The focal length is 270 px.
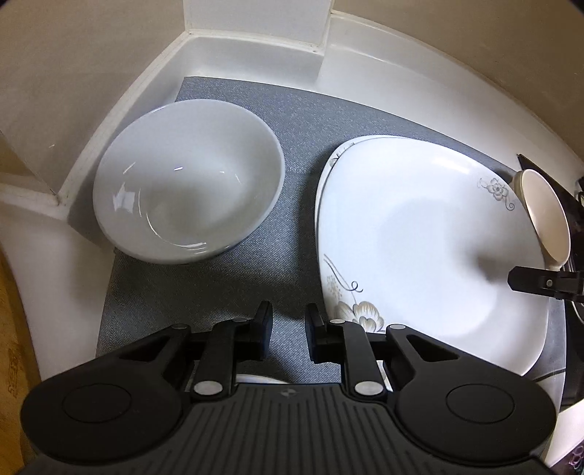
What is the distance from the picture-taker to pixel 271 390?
0.201ft

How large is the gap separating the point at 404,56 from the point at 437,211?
10.54 inches

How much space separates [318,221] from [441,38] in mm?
363

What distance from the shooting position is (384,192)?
0.206m

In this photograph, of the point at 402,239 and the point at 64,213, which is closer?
the point at 64,213

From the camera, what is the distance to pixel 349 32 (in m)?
0.293

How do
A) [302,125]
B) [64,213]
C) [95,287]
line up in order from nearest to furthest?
[64,213]
[95,287]
[302,125]

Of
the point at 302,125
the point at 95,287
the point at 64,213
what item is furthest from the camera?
the point at 302,125

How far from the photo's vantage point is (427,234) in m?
0.206

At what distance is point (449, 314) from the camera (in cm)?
18.6

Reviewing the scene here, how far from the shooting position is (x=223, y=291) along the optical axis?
7.02 inches

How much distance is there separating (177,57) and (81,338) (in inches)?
10.11

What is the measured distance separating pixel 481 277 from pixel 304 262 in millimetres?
150

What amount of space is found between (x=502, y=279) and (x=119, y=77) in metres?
0.352

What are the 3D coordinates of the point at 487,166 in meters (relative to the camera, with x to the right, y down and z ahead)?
(0.244, -0.103, 0.273)

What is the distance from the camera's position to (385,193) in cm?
20.6

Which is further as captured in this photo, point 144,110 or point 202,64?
point 202,64

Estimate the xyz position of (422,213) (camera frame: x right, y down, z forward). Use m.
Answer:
(0.108, -0.029, 0.211)

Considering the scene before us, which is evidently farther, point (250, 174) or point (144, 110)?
point (144, 110)

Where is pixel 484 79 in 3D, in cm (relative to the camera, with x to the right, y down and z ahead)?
(30.5, -26.8, 29.9)

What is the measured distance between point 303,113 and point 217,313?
0.191m

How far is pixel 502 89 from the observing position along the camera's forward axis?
0.303 meters

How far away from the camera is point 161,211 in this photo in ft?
0.537
